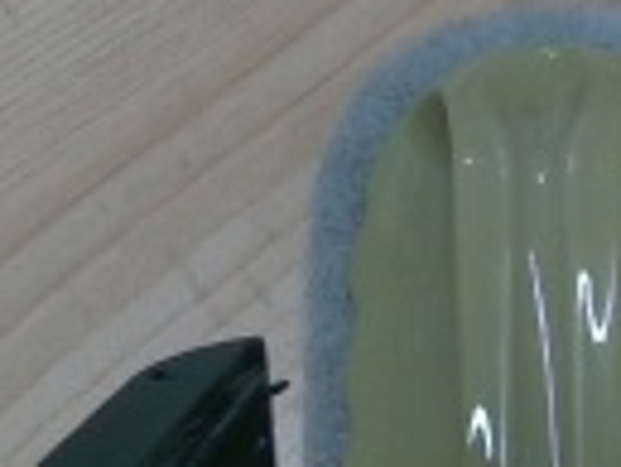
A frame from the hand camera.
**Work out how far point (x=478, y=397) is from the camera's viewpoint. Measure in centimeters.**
Approx. 12.0 cm

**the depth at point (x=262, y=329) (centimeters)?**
Approx. 19.3 cm

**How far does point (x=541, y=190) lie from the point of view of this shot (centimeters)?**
Approx. 12.6 cm

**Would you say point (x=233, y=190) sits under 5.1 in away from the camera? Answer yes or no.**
No

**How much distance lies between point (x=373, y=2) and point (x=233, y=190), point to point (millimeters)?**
Approx. 46 mm

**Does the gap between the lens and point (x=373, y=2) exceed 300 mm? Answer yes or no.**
No

